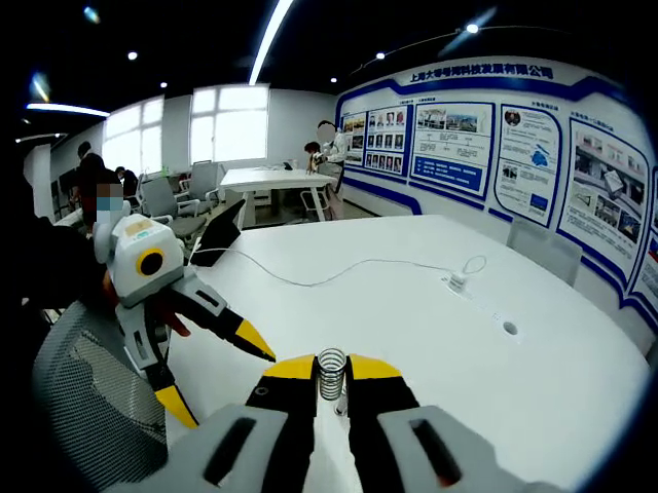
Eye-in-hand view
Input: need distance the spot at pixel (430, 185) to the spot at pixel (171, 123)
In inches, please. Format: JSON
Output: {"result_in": 194.3}
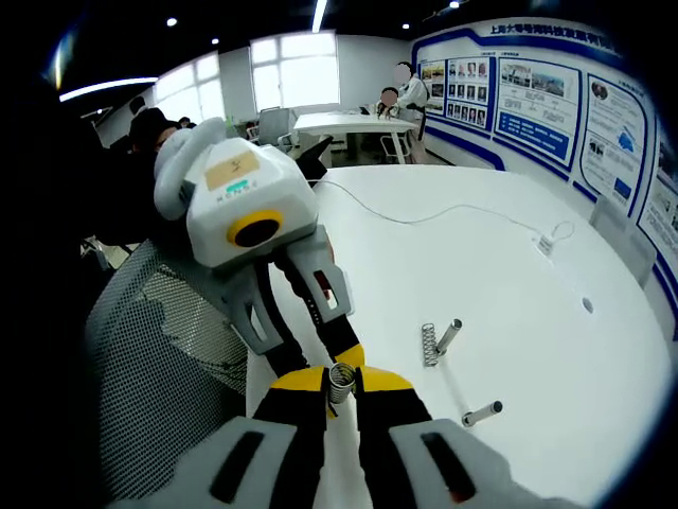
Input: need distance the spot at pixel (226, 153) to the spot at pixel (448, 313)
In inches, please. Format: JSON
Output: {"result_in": 11.5}
